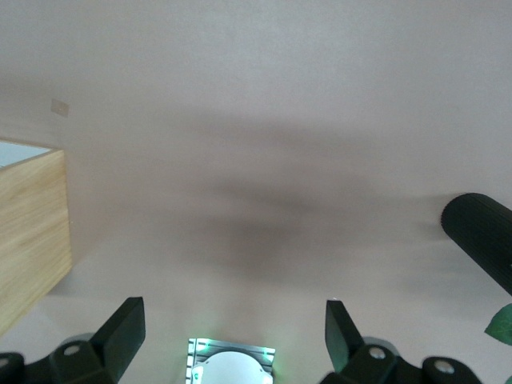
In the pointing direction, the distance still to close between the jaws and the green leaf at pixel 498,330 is 0.17 metres.
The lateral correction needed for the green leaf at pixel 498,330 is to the right.
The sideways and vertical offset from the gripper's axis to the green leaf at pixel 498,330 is 0.29 metres to the right and 0.12 metres down.
